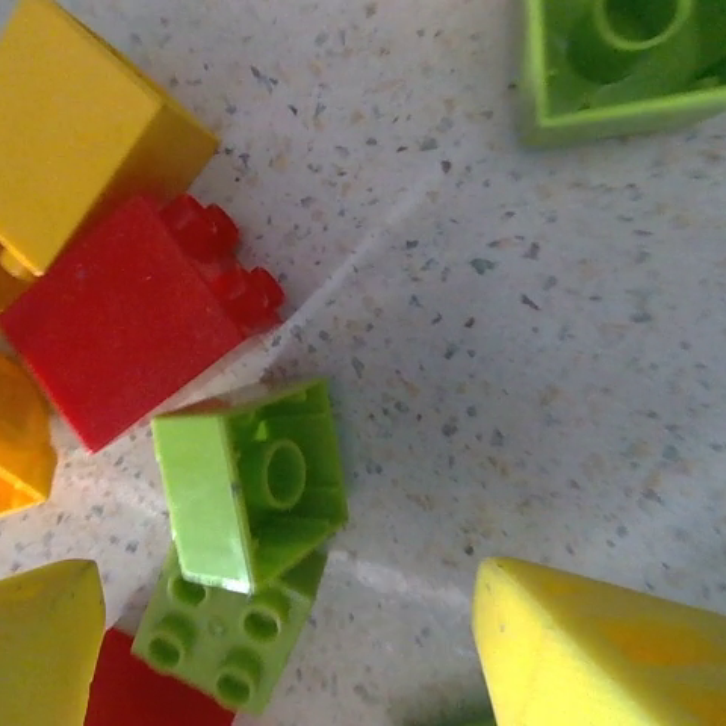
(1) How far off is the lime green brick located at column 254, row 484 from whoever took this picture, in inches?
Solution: 4.2 inches.
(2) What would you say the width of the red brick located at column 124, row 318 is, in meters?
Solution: 0.032 meters.
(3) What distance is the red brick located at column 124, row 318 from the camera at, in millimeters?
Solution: 104 millimeters.
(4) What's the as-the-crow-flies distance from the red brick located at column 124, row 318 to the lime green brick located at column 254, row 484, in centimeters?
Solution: 3.8 centimeters.
